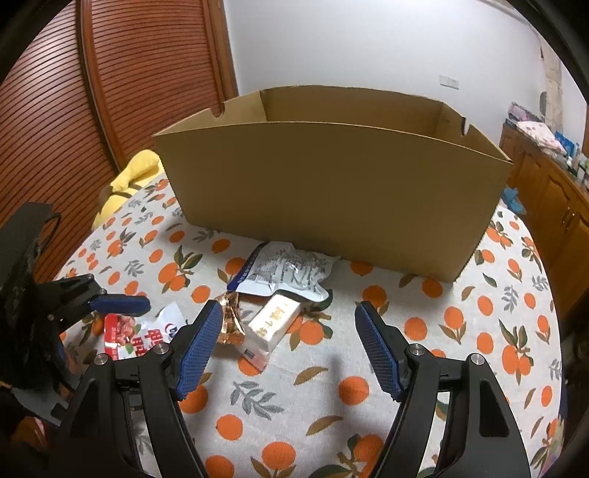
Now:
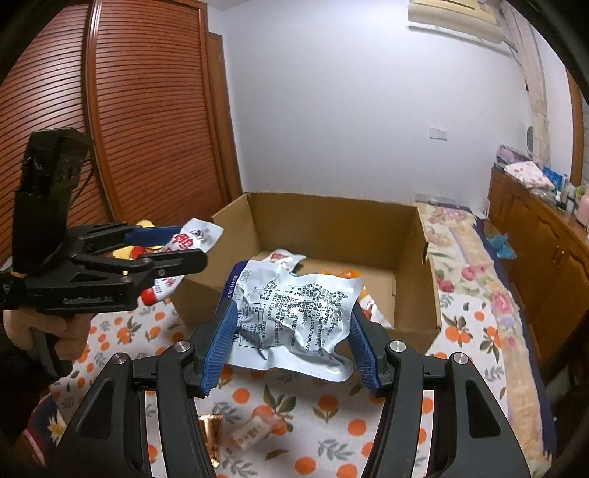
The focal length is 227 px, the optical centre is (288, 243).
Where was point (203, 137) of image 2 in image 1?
[204, 72]
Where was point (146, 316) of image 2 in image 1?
[142, 224]
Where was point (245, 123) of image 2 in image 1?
[247, 65]
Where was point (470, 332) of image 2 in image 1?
[509, 237]
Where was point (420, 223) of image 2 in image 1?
[451, 109]
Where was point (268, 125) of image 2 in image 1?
[271, 65]
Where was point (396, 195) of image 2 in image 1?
hidden
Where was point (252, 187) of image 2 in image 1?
hidden
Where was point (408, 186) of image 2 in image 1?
hidden
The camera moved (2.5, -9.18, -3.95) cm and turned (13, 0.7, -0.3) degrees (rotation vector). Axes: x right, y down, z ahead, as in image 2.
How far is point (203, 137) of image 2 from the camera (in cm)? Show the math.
Match in image 1: (204, 72)
Lens distortion: too large to triangulate
Depth by eye ~ 106.7 cm
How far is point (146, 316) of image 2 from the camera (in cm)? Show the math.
Match in image 1: (142, 224)
Lens distortion: too large to triangulate
Depth by eye ~ 32.5 cm
